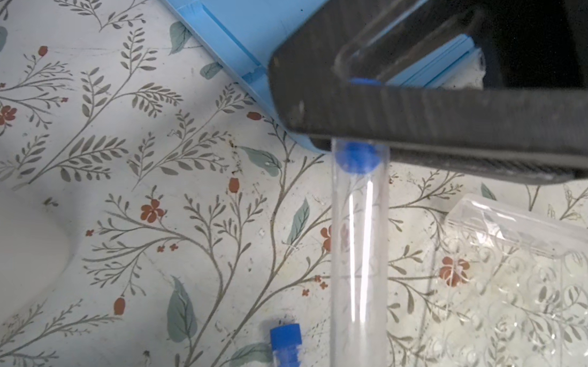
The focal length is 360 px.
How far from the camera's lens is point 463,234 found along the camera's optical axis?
0.211 meters

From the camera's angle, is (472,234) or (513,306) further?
(472,234)

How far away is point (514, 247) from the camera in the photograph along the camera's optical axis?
206mm

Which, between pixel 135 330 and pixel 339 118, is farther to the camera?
pixel 135 330

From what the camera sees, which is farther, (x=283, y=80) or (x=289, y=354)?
(x=289, y=354)

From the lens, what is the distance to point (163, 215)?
227mm

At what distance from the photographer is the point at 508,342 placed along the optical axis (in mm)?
183

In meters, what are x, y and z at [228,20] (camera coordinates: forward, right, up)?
(0.286, -0.046, 0.114)

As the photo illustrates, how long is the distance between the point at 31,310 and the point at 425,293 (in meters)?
0.207

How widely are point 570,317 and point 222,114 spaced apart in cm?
25.0

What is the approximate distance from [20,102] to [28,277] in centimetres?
12.6

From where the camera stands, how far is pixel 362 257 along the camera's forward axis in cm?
8.7

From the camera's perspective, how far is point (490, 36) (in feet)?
0.324

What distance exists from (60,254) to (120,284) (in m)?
0.031

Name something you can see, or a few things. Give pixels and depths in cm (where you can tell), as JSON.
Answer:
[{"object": "floral mat", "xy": [121, 209], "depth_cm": 22.9}, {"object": "clear rack", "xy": [514, 321]}]

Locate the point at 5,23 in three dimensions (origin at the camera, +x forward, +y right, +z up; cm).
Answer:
(29.4, -19.5, 10.3)

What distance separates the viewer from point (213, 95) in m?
0.263

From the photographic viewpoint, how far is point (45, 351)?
0.197 meters
